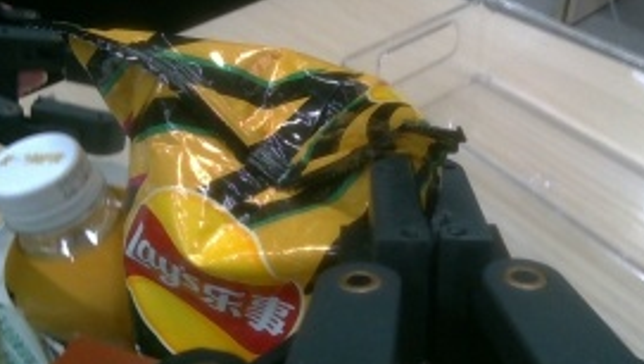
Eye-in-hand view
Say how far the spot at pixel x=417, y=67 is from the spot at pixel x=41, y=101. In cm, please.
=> 32.4
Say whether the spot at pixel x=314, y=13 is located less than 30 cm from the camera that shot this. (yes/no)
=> no
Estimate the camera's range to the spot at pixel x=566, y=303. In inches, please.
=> 2.5
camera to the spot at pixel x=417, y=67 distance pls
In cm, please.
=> 47.6
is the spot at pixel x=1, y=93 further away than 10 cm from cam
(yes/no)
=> yes
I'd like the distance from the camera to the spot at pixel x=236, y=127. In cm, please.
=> 15.1
